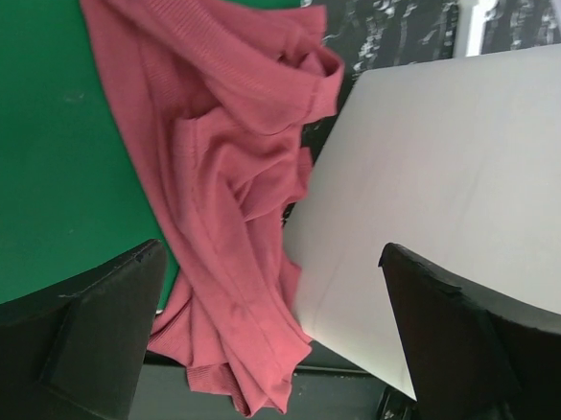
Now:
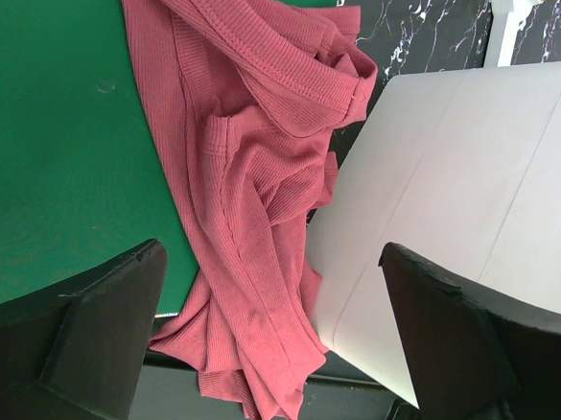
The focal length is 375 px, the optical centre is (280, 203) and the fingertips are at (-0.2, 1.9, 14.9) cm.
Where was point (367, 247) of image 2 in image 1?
[344, 238]
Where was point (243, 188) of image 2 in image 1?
[215, 186]
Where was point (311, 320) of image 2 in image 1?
[292, 311]
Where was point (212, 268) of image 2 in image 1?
[191, 264]
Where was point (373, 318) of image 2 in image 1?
[351, 306]
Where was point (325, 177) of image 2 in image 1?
[298, 172]
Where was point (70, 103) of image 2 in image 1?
[39, 113]
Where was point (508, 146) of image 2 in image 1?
[473, 133]
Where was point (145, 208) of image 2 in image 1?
[121, 211]
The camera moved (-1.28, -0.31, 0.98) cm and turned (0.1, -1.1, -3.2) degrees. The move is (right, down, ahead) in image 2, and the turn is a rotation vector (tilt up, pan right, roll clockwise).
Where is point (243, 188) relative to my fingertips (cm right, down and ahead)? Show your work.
Match in image 1: (215, 186)
Lens distortion: small
Corrected for the turn = (215, 186) rotated by (-0.1, 1.1, 3.2) degrees = (223, 183)
Disparity in x = 223 - 243 = -20 px
Pixels from centre = 223 - 280 = -57 px
Depth = (focal length * move right - pixels from centre * move ahead) / disparity = (375 * (-1.28) - (-57) * 0.98) / (-20) = (-480 - (-55.86)) / (-20) = -424.14 / (-20) = 21.2 cm
Right of the camera = (x - centre x) * depth / focal length = (243 - 280) * 21.2 / 375 = -2.1 cm
Down from the camera = (y - centre y) * depth / focal length = (188 - 203) * 21.2 / 375 = -0.8 cm
From the fingertips = (right, down, depth) - fingertips = (-2.1, -0.8, 21.2) - (-0.2, 1.9, 14.9) = (-1.9, -2.7, 6.3) cm
If I closed now, would that point be between the fingertips? no
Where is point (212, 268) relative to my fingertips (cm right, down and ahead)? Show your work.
Match in image 1: (191, 264)
Lens distortion: small
Corrected for the turn = (191, 264) rotated by (-0.1, 1.1, 3.2) degrees = (195, 260)
Disparity in x = 195 - 212 = -17 px
Pixels from centre = 195 - 280 = -85 px
Depth = (focal length * move right - pixels from centre * move ahead) / disparity = (375 * (-1.28) - (-85) * 0.98) / (-17) = (-480 - (-83.3)) / (-17) = -396.7 / (-17) = 23.3 cm
Right of the camera = (x - centre x) * depth / focal length = (212 - 280) * 23.3 / 375 = -4.2 cm
Down from the camera = (y - centre y) * depth / focal length = (268 - 203) * 23.3 / 375 = 4.0 cm
From the fingertips = (right, down, depth) - fingertips = (-4.2, 4.0, 23.3) - (-0.2, 1.9, 14.9) = (-4.0, 2.1, 8.4) cm
If I closed now, would that point be between the fingertips? no
